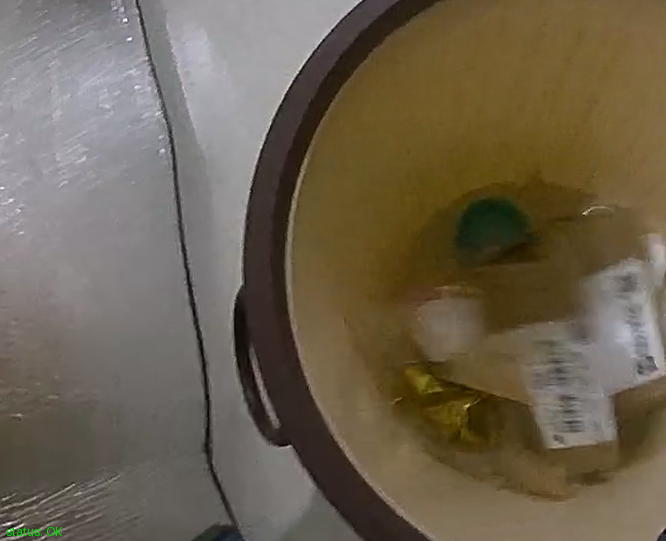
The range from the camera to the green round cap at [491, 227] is 19 inches.
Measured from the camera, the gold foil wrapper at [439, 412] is 18 inches away.
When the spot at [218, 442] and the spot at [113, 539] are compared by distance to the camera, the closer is the spot at [113, 539].
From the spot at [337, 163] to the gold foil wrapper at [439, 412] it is 9 inches.
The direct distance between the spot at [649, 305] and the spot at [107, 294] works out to 12 inches.
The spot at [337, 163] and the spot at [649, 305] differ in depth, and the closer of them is the spot at [337, 163].
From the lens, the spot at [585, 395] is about 15 inches away.
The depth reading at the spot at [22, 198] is 11 inches.
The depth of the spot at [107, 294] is 14 inches.
